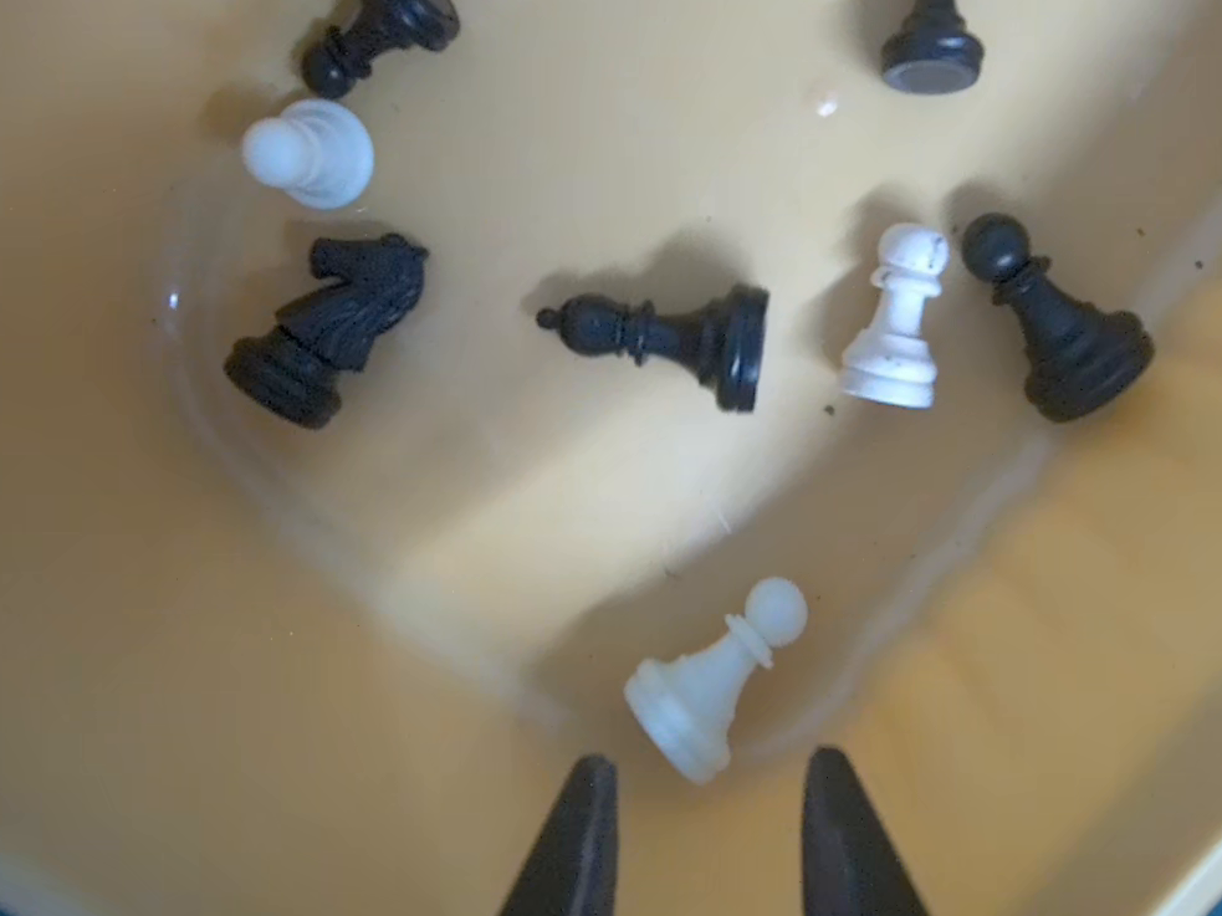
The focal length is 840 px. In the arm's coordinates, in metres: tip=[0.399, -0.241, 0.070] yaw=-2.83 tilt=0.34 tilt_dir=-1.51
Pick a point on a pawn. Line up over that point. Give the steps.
Pawn: at (681, 694)
Spot straight below the gripper: (681, 603)
Gap right in the picture: about 0.000 m
Gap up in the picture: about -0.010 m
Picture right, in the arm's axes = (cos(yaw), sin(yaw)) = (cos(-2.83), sin(-2.83)) = (-0.952, -0.307)
Picture up, in the arm's axes = (-sin(yaw), cos(yaw)) = (0.307, -0.952)
Move = gap right * picture right + gap up * picture up = 0.000 * (-0.952, -0.307) + (-0.010) * (0.307, -0.952) = (-0.003, 0.010) m
Goal = tip + move = (0.399, -0.241) + (-0.003, 0.010) = (0.396, -0.231) m
Length of the move = sqrt((-0.003)^2 + 0.010^2) = 0.010 m
Already lined up (within 0.02 m)? 0.010 < 0.02, so yes
